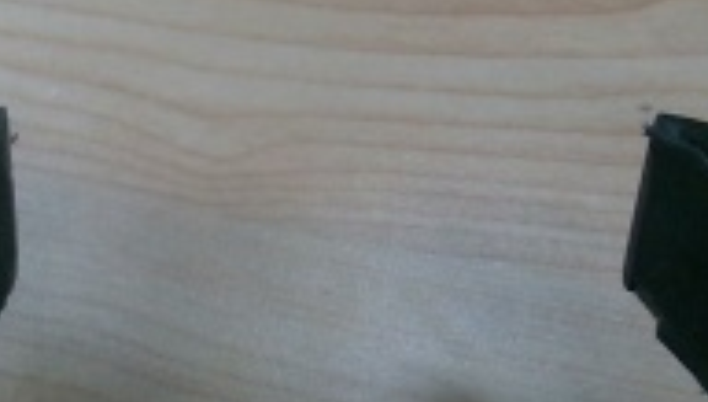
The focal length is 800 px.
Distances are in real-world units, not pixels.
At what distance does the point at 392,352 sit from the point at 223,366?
0.03m

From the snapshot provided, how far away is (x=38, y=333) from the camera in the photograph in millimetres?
116

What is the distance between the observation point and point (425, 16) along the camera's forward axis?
0.545 ft

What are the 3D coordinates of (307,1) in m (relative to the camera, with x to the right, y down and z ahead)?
(-0.009, -0.041, 0.161)

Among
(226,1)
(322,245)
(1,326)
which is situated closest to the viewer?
(1,326)

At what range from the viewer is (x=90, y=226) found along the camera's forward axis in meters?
0.13

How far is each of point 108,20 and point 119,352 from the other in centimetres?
6.6

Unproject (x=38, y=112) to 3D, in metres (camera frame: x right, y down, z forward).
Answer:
(-0.056, -0.015, 0.135)

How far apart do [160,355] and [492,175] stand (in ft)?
0.22

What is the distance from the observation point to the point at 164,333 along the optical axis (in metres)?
0.12

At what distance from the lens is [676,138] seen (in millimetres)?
92

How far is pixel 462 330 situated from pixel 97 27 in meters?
0.09

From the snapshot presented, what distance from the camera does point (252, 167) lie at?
0.14 metres

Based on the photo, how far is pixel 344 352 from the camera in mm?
127

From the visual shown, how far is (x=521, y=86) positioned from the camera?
0.16 m

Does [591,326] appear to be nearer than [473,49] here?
Yes

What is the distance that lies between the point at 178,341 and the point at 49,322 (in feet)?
0.06

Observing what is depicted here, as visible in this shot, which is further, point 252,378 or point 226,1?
point 226,1

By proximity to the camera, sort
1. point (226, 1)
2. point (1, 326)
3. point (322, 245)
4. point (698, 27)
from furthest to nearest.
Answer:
point (698, 27), point (226, 1), point (322, 245), point (1, 326)

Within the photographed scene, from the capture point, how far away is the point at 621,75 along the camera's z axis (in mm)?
169

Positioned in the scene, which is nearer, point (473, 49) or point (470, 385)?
point (470, 385)

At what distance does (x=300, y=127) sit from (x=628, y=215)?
0.06 meters

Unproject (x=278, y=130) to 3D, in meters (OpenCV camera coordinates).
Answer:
(-0.014, -0.013, 0.144)
